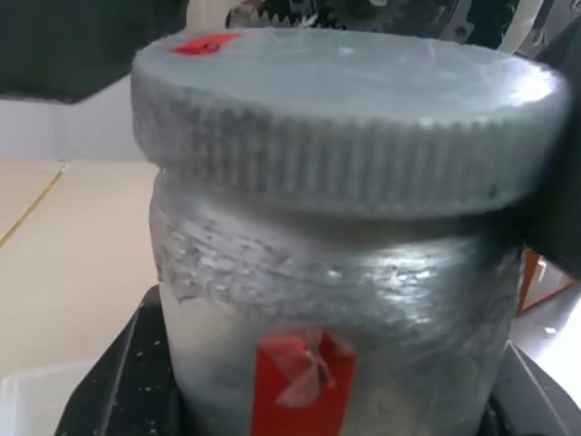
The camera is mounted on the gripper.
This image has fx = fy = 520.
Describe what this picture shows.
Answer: A close-up of a scuffed silvery jar with a ridged grey lid and red marks on it, held among dark gripper parts with a pale surface behind.
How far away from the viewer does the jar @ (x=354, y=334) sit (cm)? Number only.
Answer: 5.4
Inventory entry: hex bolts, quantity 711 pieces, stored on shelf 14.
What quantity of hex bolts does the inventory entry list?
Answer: The entry lists 711 pieces.
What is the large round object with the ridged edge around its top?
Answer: A jar with a lid
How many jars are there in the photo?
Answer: One
